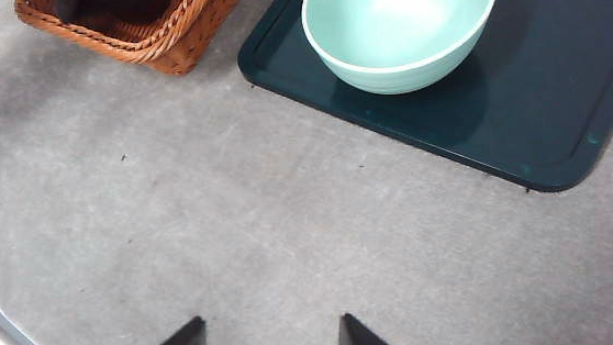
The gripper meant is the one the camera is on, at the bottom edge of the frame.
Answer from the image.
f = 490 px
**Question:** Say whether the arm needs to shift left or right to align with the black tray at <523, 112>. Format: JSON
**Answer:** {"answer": "right"}

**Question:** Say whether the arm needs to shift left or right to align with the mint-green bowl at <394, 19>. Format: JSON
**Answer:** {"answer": "right"}

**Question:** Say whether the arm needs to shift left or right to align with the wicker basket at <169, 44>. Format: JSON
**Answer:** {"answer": "left"}

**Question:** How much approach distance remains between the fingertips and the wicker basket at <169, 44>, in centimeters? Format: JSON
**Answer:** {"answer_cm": 28.5}

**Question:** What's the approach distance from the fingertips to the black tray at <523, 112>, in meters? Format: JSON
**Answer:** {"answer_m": 0.219}

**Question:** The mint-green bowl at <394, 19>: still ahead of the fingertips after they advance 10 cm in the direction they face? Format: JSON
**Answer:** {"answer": true}

